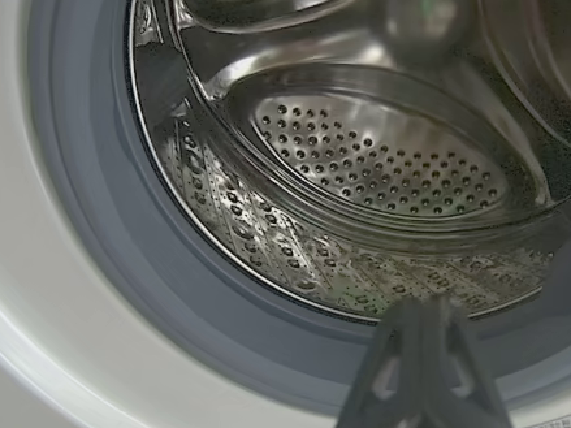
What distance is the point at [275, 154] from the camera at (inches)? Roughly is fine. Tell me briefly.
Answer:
Around 30 in.
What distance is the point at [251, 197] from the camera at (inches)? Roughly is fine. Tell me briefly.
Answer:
Around 28 in.
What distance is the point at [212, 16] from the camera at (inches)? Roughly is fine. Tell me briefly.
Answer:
Around 28 in.
